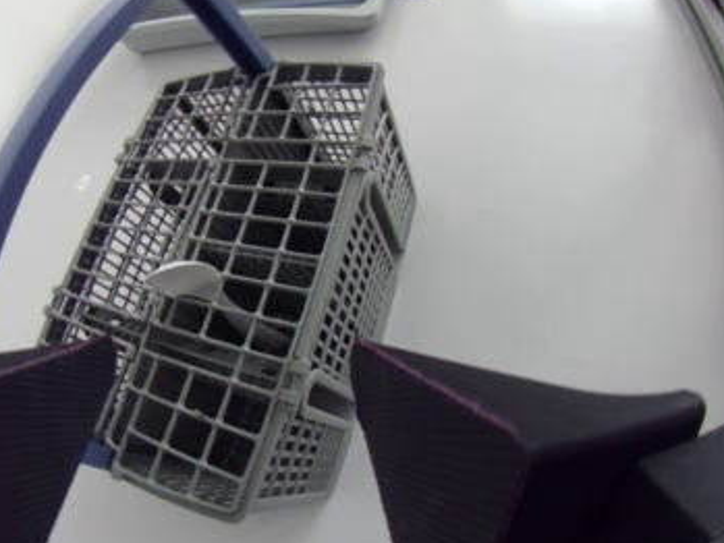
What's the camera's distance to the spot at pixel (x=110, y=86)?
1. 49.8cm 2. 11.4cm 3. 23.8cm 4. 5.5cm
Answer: 1. 49.8cm
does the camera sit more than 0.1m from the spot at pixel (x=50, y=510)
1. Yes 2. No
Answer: 2. No
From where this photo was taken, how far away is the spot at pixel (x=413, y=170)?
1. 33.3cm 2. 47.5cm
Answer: 1. 33.3cm
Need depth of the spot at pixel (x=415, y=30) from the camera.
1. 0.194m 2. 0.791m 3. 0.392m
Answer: 3. 0.392m
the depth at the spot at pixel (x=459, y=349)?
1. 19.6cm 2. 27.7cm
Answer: 2. 27.7cm
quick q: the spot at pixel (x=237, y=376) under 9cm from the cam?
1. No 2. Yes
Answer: 1. No
